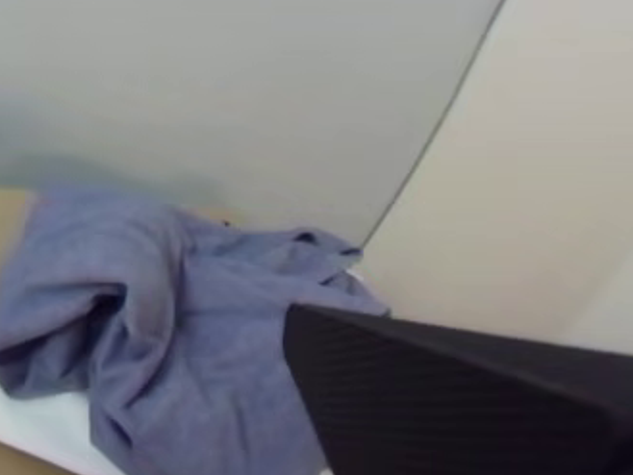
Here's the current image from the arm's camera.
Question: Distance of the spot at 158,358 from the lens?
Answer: 31 centimeters

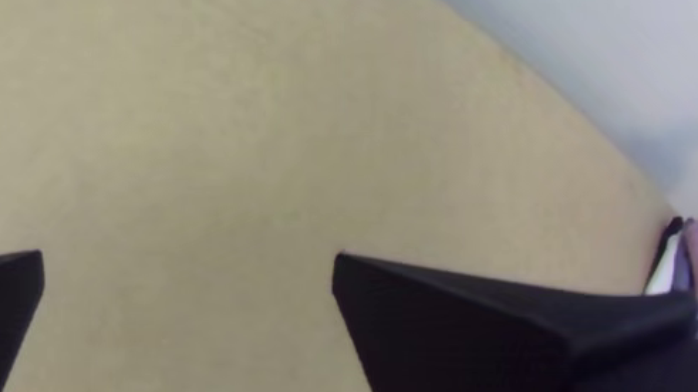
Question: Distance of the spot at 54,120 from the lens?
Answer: 24 centimeters

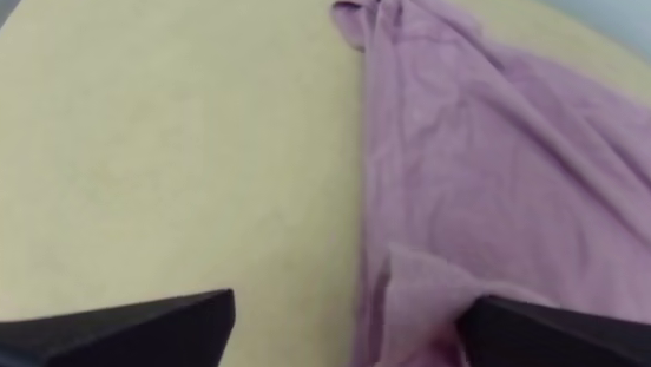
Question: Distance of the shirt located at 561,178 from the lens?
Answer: 23 centimeters

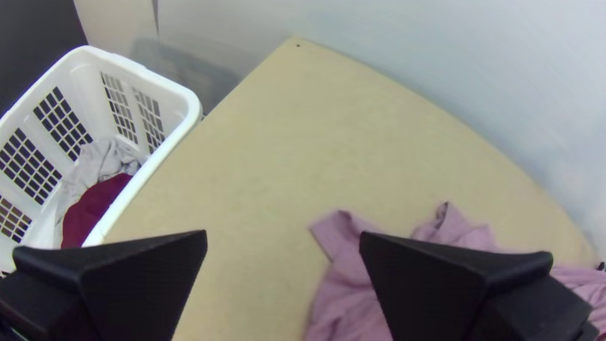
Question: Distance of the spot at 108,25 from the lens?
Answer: 60 centimeters

